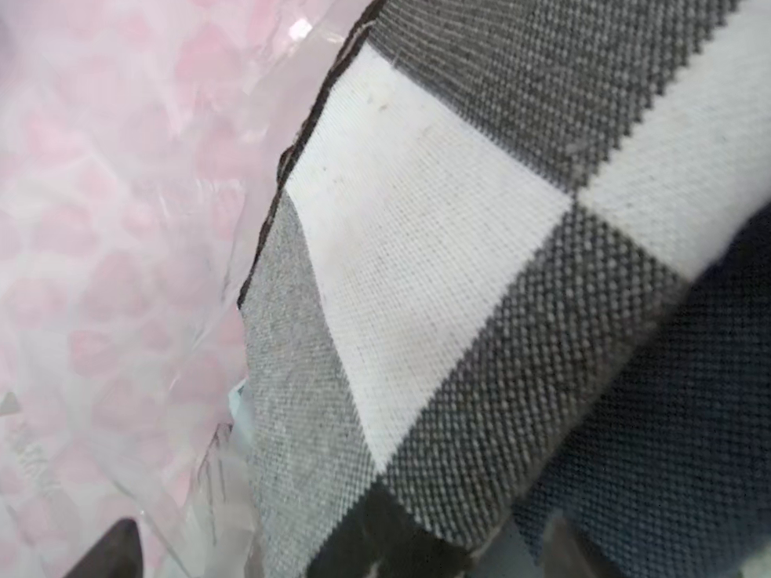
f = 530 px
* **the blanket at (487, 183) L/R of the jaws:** right
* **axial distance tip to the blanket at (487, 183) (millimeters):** 66
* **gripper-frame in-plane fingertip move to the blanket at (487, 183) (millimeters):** 37 to the right, 42 up
